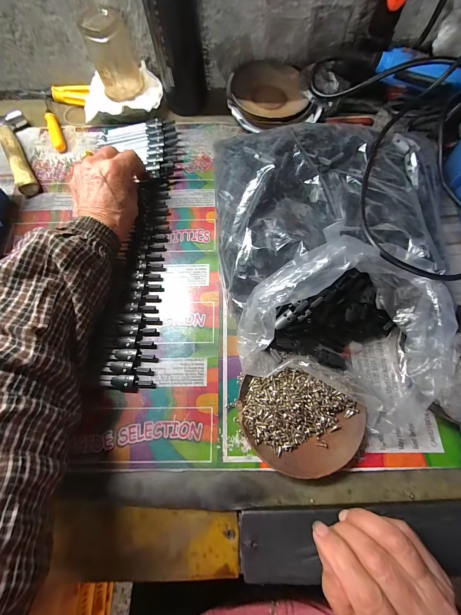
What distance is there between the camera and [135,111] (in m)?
0.384

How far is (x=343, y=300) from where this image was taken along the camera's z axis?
0.899 ft

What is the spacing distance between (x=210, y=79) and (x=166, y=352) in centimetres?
43.8

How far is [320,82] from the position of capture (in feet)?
1.170

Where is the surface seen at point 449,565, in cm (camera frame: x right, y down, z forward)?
(17.1, 20.1, 20.3)

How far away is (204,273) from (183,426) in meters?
0.169

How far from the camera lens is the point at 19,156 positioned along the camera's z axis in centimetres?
36.4

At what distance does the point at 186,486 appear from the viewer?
0.235m

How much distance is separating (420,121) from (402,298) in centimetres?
24.9

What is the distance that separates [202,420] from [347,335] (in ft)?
0.575

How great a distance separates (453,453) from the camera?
244 millimetres

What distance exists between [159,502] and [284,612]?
0.218m

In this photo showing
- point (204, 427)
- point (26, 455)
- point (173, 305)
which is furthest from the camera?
point (173, 305)

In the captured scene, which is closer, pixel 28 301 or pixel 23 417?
pixel 23 417

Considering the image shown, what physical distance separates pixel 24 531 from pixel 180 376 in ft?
0.497

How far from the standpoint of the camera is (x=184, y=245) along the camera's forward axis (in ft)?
1.073

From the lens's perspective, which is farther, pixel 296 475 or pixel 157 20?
pixel 157 20

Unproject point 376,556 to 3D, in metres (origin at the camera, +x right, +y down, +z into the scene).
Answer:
(0.097, 0.165, 0.172)

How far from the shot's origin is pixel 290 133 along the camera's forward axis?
275 mm

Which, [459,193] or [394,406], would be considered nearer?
[394,406]

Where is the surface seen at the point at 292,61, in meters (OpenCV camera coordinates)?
(0.096, -0.382, 0.399)

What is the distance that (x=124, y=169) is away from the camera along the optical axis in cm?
27.8

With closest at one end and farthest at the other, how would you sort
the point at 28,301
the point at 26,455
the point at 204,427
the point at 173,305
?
the point at 26,455
the point at 28,301
the point at 204,427
the point at 173,305
